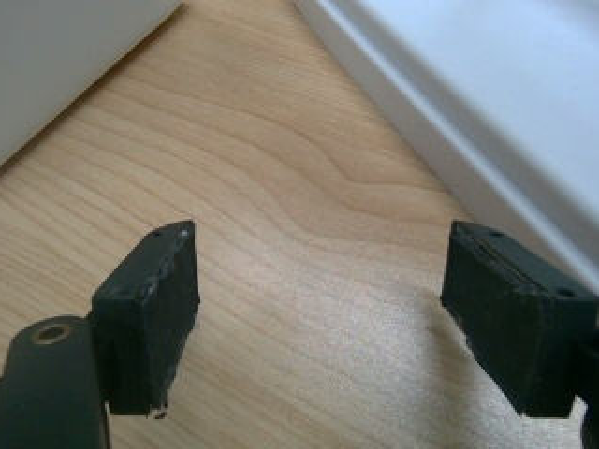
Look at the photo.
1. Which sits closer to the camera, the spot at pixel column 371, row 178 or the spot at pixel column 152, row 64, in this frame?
the spot at pixel column 371, row 178
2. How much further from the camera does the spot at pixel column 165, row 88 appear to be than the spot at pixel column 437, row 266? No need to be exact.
6 centimeters
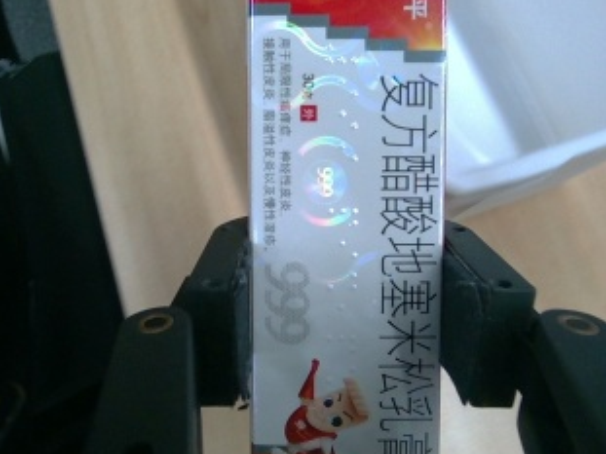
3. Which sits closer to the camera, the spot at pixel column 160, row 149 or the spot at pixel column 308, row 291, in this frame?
the spot at pixel column 308, row 291
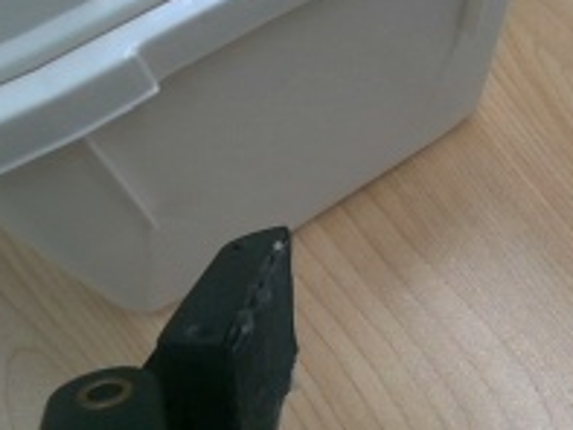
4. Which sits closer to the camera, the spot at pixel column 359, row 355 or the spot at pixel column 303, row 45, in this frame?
the spot at pixel column 303, row 45
